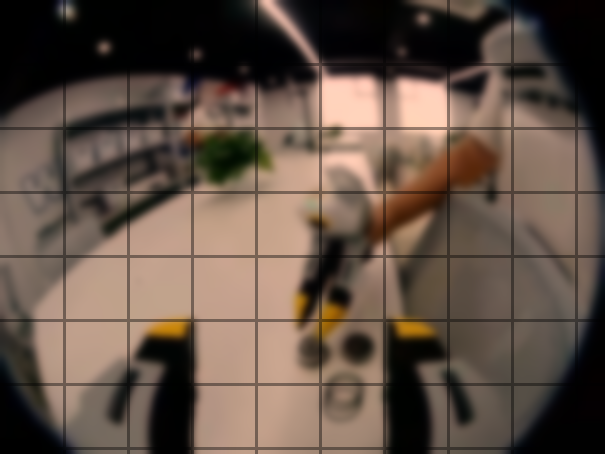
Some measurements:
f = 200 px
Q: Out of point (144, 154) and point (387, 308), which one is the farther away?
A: point (144, 154)
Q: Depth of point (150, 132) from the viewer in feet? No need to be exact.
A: 5 ft
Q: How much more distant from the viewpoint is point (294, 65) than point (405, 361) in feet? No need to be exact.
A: 12 ft
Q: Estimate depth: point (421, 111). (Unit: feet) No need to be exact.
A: 13 ft
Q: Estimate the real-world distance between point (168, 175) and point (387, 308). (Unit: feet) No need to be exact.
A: 10 ft
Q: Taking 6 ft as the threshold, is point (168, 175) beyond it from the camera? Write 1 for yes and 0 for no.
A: 1
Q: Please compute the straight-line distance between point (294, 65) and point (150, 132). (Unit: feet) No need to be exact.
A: 14 ft
